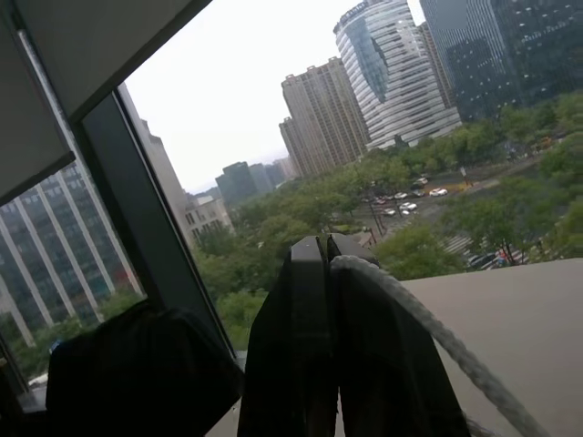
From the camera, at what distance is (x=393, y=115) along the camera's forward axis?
3.170 ft

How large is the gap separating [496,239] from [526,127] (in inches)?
11.36

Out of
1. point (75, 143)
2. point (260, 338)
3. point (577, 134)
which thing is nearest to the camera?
point (260, 338)

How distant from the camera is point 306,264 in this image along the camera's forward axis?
2.91 inches

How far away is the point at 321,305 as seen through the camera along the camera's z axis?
0.214 ft

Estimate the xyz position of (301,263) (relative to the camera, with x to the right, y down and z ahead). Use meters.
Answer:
(0.002, 0.009, 0.074)

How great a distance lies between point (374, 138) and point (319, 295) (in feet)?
3.283

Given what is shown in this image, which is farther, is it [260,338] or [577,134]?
[577,134]

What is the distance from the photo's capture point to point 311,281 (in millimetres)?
70

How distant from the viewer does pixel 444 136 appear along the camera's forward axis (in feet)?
3.036

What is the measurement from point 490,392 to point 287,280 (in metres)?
0.046

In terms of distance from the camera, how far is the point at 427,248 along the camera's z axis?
40.04 inches

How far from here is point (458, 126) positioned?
35.57 inches

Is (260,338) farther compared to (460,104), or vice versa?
(460,104)

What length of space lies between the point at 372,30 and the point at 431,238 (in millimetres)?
587

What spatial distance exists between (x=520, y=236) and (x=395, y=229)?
1.033 ft

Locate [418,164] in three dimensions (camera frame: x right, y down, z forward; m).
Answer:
(0.348, -0.160, 0.977)

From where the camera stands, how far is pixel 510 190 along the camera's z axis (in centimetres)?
88.8

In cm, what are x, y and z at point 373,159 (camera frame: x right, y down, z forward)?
(23.4, -18.1, 102.8)

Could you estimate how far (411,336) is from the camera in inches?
2.44

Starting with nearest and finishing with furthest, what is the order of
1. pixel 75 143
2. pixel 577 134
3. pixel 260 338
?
1. pixel 260 338
2. pixel 577 134
3. pixel 75 143

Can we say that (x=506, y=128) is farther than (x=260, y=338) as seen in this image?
Yes
